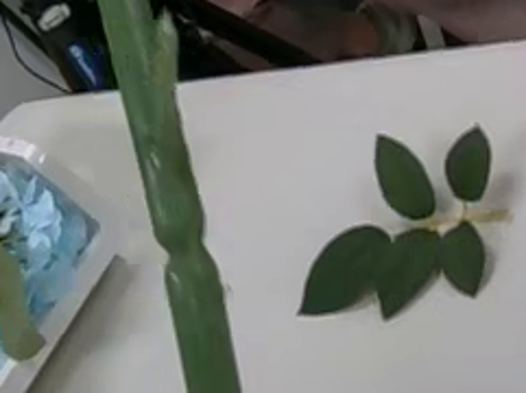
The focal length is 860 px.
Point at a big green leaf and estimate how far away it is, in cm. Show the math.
Location: (350, 267)
Opposite edges: (331, 312), (362, 226)
Size in the image = √((362 − 331)² + (312 − 226)²) = 91 px
Physical size ≈ 5.6 cm
Distance = focal length × physical size ÷ size in the image = 860 × 5.6 ÷ 91 = 52.9 cm
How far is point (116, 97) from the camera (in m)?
0.906
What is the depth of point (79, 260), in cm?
66.8
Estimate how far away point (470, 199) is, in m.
0.494
